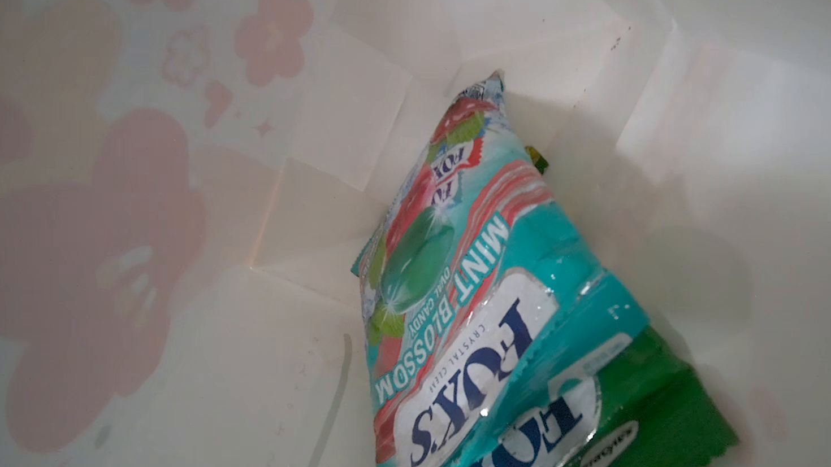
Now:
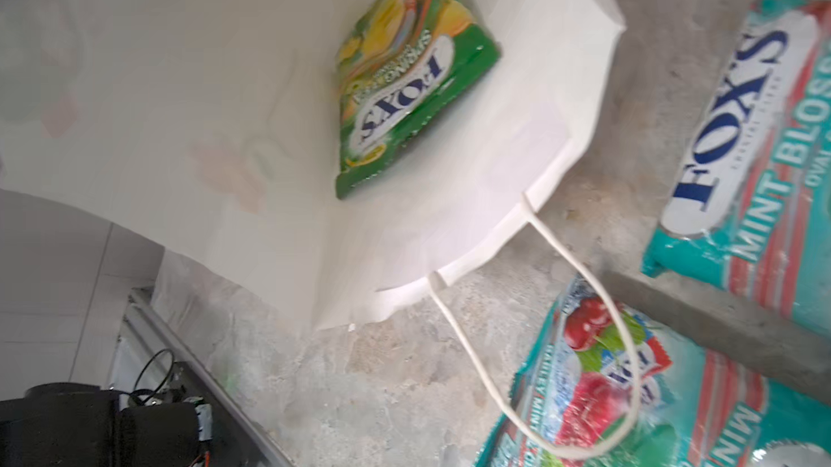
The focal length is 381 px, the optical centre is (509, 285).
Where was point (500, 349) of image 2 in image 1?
out of view
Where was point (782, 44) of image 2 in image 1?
out of view
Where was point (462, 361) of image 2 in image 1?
out of view
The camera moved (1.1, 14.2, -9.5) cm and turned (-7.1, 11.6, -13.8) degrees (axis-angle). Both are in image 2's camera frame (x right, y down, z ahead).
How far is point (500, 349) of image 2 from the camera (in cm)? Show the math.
Match in image 1: out of view, so can't triangulate
Depth ~ 24.2 cm
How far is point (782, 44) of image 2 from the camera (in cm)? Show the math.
Match in image 1: out of view, so can't triangulate
Depth ~ 15.3 cm
